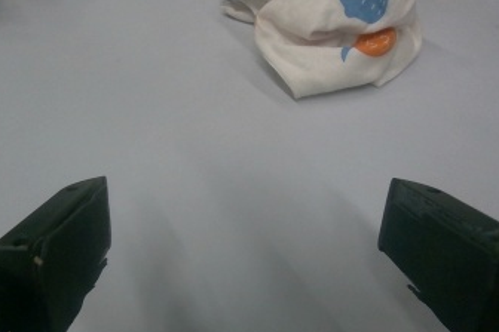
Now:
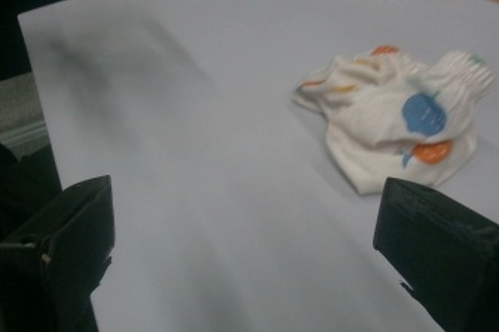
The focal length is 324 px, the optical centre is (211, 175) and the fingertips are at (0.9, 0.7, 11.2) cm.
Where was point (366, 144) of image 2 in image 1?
[299, 37]
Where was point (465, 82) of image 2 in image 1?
out of view
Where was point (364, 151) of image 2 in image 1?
[298, 46]
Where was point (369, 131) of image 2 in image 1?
[302, 19]
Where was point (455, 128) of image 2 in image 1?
[397, 11]
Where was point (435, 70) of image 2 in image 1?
out of view
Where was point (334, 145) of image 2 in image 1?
[264, 43]
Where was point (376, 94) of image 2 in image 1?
out of view
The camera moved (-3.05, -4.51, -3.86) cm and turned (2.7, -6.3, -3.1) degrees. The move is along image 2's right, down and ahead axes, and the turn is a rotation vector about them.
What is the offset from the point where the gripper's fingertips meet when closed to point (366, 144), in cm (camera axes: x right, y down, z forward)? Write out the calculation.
Same point in image 1: (299, 37)
Lens distortion: small
Corrected for the turn = (299, 37) rotated by (-2.7, 6.3, 3.1) degrees = (344, 56)
Shift in y = 56 - 144 = -88 px
Pixels from centre = 56 - 175 = -119 px
Depth = (focal length * move down - pixels from centre * move ahead) / shift = (324 * (-4.51) - (-119) * (-3.86)) / (-88) = (-1461.24 - 459.34) / (-88) = -1920.58 / (-88) = 21.8 cm
Right of the camera = (x - centre x) * depth / focal length = (366 - 211) * 21.8 / 324 = 10.4 cm
Down from the camera = (y - centre y) * depth / focal length = (144 - 175) * 21.8 / 324 = -2.1 cm
From the fingertips = (right, down, depth) - fingertips = (10.4, -2.1, 21.8) - (0.9, 0.7, 11.2) = (9.5, -2.8, 10.6) cm
If I closed now, would that point be between the fingertips? no
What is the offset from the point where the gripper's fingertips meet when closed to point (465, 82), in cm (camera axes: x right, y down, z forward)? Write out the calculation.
Same point in image 1: out of view, so can't triangulate
Depth by eye: about 19.9 cm
Right of the camera: about 15.8 cm
Down from the camera: about -5.8 cm
From the fingertips = (right, down, depth) - fingertips = (15.8, -5.8, 19.9) - (0.9, 0.7, 11.2) = (14.9, -6.5, 8.7) cm
If I closed now, would that point be between the fingertips? no
